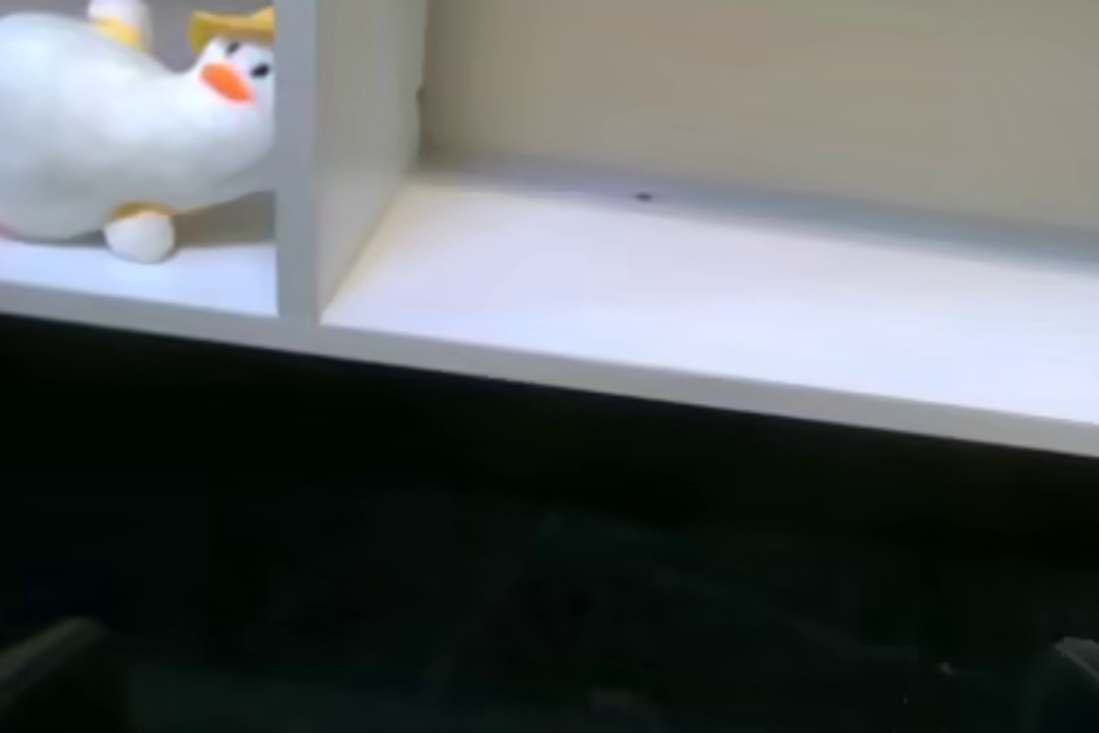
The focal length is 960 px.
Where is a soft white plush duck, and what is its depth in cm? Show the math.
Pixel: (100, 141)
Endpoints: (21, 235), (46, 15)
Span in the image = √((46 - 21)² + (235 - 15)²) = 221 px
Real span ≈ 7.4 cm
Depth = focal length · real span / span in the image = 960 · 7.4 / 221 = 32.1 cm
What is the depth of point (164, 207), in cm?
32.5
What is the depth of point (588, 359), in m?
0.31
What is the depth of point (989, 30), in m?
0.45
